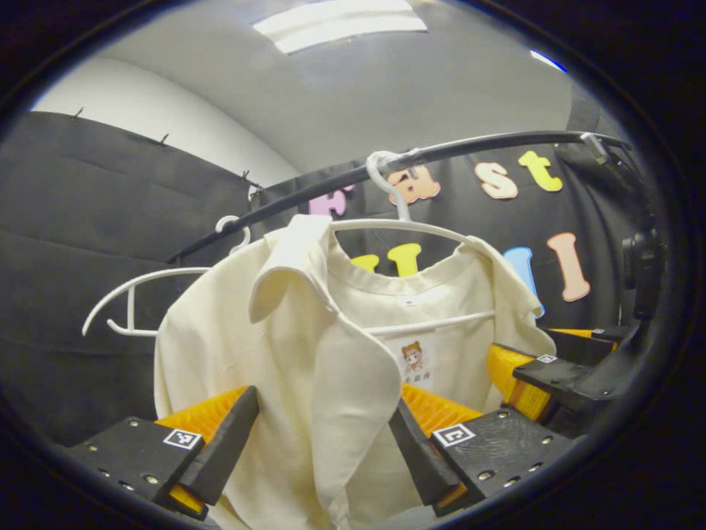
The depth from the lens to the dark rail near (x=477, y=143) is 0.215 metres.
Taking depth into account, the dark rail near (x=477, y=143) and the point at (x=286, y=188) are 1.232 metres apart.
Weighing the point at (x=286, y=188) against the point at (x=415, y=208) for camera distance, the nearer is the point at (x=415, y=208).
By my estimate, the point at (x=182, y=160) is 0.916 metres from the camera.
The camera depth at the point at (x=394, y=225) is 0.207 metres.
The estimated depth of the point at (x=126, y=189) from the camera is 0.586 metres.
